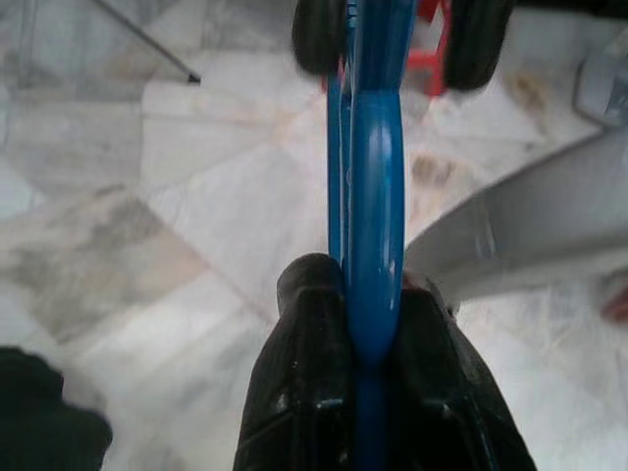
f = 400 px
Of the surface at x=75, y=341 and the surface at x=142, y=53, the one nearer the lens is the surface at x=75, y=341.
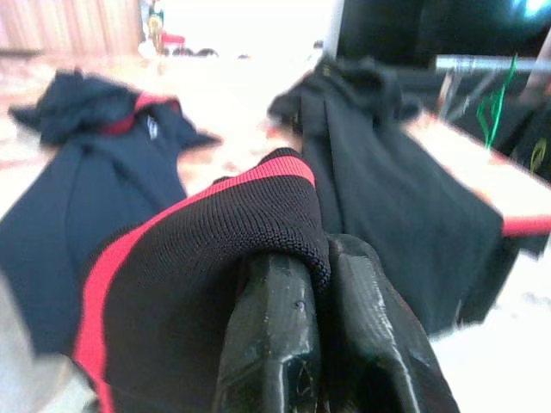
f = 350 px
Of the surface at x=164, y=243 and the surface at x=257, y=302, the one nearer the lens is the surface at x=257, y=302.
